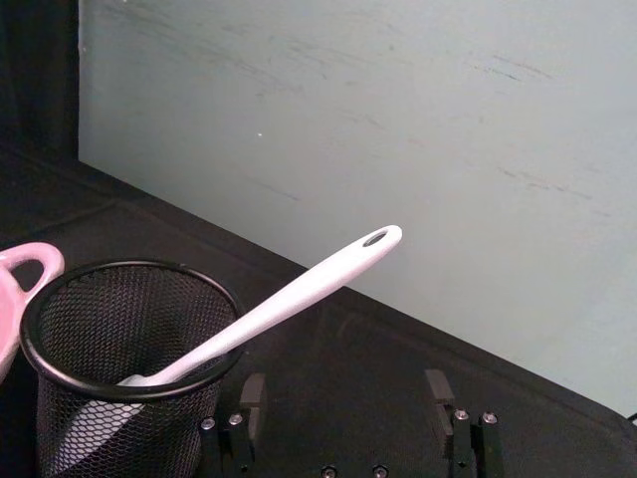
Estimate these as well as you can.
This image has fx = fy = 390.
| closer to camera (the surface at <177, 436> vs the surface at <199, 141>) | surface at <177, 436> |
| the surface at <509, 24> depth (from camera) (cm) | 56 |
| more distant: the surface at <467, 25> or the surface at <599, 392> | surface at <599, 392> |
